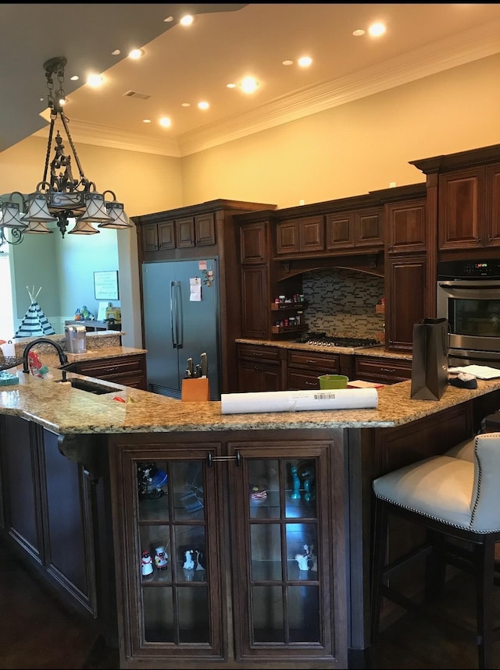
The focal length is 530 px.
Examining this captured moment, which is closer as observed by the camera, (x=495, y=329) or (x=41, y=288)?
(x=495, y=329)

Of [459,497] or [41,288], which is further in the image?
[41,288]

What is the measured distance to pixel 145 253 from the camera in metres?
6.36

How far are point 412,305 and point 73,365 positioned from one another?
2727 mm

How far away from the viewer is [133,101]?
205 inches

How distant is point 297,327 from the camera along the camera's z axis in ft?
18.1

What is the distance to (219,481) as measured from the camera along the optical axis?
186cm

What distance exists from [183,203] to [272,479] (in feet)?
17.9

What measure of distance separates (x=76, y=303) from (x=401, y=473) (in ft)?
28.4

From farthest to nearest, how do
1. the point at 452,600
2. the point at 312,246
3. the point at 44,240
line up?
1. the point at 44,240
2. the point at 312,246
3. the point at 452,600

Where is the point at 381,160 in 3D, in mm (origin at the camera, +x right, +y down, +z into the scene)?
(1172, -1559, 4707)

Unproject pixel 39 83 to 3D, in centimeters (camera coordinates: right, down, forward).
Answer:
(-123, -147, 308)

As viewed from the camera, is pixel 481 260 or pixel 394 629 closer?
pixel 394 629

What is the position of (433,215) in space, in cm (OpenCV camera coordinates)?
(133, -87, 383)

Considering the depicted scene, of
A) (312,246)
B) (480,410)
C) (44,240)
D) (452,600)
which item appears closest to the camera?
(452,600)

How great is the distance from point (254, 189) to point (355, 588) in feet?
15.4

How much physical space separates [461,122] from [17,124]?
3.37m

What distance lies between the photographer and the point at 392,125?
4.59m

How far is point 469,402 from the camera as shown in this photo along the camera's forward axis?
264 cm

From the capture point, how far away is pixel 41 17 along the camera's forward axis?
165cm

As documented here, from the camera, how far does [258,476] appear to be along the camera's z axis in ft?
6.16

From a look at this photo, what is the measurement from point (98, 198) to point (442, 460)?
7.63 feet

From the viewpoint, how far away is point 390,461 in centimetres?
215
